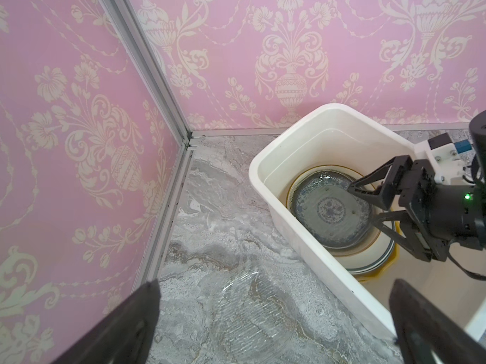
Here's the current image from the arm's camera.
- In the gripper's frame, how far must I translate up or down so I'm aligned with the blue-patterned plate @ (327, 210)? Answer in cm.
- down by 20 cm
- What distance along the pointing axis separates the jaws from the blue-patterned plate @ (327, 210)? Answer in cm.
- 30 cm
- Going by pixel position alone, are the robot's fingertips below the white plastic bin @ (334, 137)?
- yes
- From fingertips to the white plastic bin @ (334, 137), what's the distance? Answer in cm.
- 42 cm
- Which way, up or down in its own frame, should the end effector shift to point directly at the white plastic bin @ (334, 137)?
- down
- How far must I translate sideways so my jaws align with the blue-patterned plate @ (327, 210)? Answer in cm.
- right by 11 cm
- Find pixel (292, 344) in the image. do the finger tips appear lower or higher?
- higher
